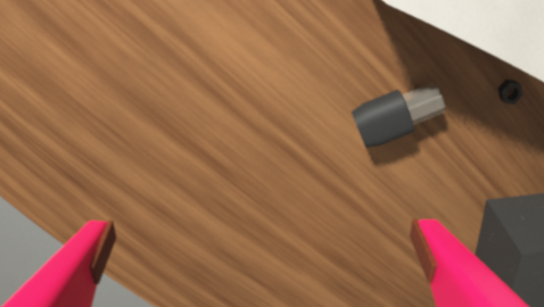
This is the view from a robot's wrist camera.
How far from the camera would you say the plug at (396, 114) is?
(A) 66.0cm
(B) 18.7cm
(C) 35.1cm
B
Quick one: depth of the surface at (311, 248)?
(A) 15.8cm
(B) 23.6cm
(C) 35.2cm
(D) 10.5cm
B
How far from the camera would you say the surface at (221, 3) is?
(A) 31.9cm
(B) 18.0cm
B
